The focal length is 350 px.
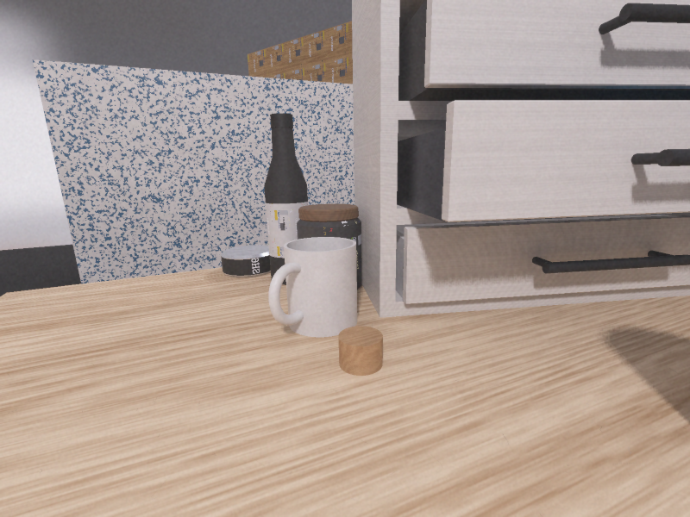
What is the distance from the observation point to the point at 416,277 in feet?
1.19

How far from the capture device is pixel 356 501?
0.562 feet

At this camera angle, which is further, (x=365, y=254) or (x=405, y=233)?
(x=365, y=254)

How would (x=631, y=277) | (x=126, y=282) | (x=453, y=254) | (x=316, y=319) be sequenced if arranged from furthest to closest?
1. (x=126, y=282)
2. (x=631, y=277)
3. (x=453, y=254)
4. (x=316, y=319)

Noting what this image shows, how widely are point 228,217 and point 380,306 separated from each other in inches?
25.94

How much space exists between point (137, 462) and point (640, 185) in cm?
38.5

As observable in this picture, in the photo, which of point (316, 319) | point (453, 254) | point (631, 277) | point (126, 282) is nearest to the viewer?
point (316, 319)

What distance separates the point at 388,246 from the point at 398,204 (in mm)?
53

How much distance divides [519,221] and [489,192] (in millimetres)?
351

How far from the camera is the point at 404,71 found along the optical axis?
341 mm

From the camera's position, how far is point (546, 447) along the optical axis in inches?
7.91

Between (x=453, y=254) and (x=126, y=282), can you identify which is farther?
(x=126, y=282)

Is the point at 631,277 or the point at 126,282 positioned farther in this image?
the point at 126,282

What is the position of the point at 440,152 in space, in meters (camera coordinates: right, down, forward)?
(0.072, -0.080, 0.263)

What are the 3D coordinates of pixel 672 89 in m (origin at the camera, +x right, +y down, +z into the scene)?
(0.290, -0.150, 0.310)

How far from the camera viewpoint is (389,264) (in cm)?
36.8

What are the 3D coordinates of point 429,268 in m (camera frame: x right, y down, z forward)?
(0.088, 0.010, 0.362)

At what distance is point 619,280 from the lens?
0.39 m

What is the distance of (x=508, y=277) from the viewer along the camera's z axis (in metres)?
0.38

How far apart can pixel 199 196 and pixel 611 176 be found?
0.84 m

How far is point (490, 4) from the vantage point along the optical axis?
0.26 m

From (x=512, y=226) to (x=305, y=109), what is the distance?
2.404 feet

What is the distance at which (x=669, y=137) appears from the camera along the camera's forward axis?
25.6cm
